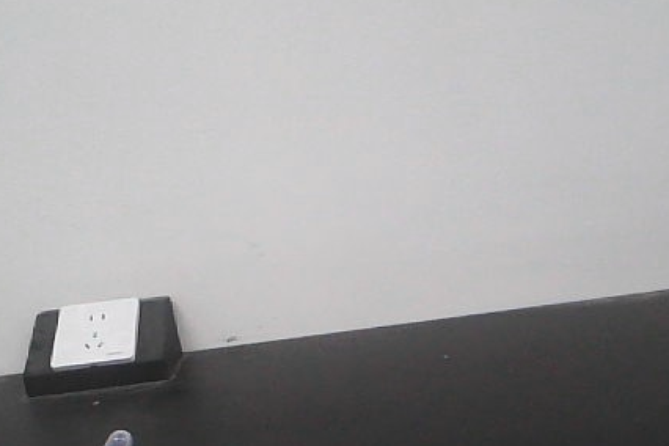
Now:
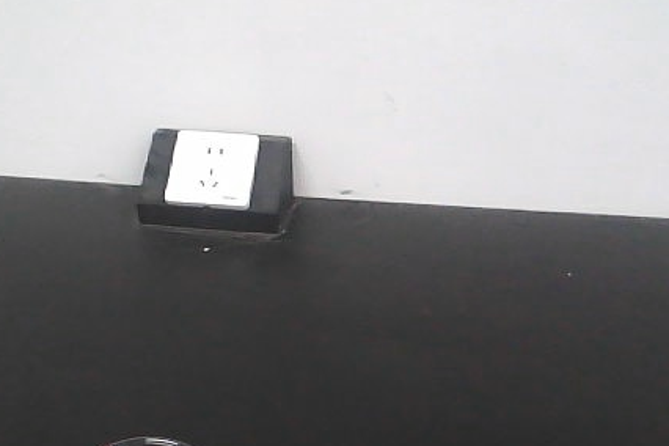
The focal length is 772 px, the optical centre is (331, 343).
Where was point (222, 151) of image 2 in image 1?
[103, 316]
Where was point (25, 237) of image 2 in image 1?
out of view
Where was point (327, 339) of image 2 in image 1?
[221, 442]
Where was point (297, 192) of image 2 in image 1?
[184, 347]
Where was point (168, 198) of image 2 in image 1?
[55, 365]
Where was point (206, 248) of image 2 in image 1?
[96, 402]
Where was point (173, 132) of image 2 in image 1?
[55, 311]
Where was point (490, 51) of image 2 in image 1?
[331, 189]
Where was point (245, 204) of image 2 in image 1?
[131, 357]
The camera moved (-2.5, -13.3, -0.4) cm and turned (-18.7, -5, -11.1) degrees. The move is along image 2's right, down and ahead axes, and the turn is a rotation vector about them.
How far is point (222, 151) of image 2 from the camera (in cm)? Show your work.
In image 1: (103, 316)
Lens distortion: small
Corrected for the turn = (103, 316) rotated by (18.7, 5, 11.1) degrees = (196, 15)
Parallax in y = 15 − 151 = -136 px
Pixels from centre = 15 − 343 = -328 px
Depth = (focal length × move down − pixels from centre × move ahead) / parallax = (772 × (-13.3) − (-328) × (-0.4)) / (-136) = (-10267.6 − 131.2) / (-136) = -10398.8 / (-136) = 76.5 cm
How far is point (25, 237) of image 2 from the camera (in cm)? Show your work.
In image 1: out of view, so can't triangulate
Estimated depth ≈ 74.6 cm
